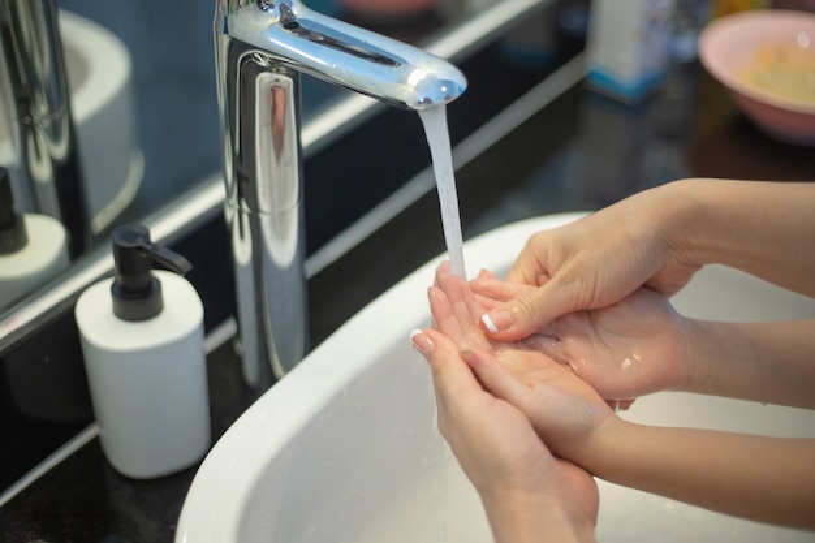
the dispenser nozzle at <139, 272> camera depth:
1.052m.
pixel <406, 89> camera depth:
0.919m.
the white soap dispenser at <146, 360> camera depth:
1.061m.
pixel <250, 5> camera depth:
0.967m.
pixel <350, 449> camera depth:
1.094m.
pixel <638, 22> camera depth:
1.489m.
